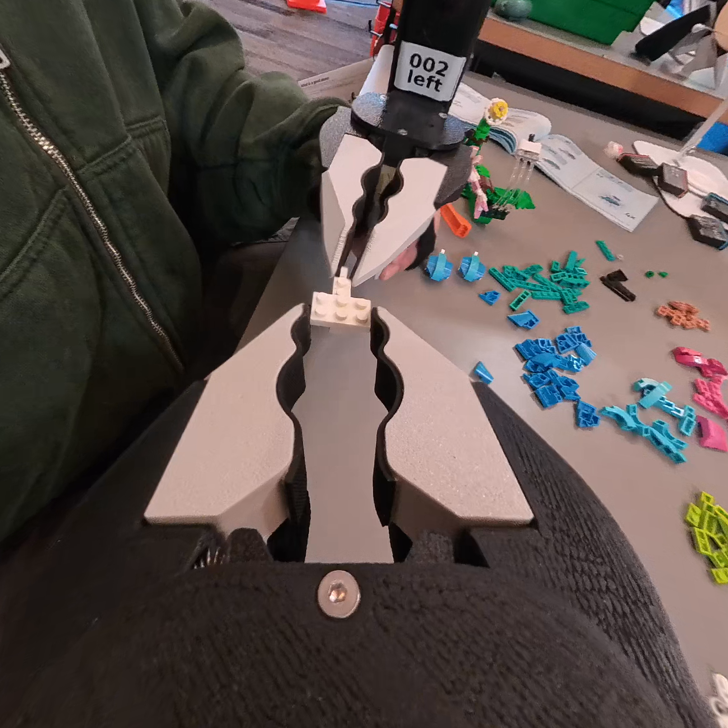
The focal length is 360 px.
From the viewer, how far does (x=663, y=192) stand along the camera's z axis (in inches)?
22.65

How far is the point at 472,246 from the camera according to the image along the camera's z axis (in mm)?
400

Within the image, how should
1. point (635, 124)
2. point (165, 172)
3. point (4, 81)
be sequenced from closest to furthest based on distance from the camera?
1. point (4, 81)
2. point (165, 172)
3. point (635, 124)

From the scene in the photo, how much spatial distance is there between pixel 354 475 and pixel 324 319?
0.139m

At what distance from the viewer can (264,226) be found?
1.142 ft

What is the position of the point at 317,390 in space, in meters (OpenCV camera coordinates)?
(-0.036, 0.019, 0.268)

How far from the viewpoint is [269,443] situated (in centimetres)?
7.8

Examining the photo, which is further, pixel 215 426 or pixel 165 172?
pixel 165 172

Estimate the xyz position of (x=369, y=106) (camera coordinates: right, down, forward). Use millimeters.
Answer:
(2, -161, 219)

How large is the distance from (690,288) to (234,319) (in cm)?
53.8

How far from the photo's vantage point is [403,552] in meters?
0.229

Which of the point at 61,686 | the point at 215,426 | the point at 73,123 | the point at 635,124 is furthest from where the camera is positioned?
the point at 635,124

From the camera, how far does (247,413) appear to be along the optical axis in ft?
0.277

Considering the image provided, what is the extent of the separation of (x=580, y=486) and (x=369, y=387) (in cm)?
21.1

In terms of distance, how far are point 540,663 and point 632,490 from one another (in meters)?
0.309

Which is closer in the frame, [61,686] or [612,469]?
[61,686]

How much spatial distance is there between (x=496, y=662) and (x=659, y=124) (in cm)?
103.5

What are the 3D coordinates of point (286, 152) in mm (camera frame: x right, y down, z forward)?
(-68, -182, 297)

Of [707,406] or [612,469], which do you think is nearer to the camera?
[612,469]

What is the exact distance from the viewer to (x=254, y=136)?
0.296 meters

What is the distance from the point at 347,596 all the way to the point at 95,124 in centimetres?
26.3

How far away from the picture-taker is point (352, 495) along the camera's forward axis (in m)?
0.238

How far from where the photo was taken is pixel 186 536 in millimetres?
61
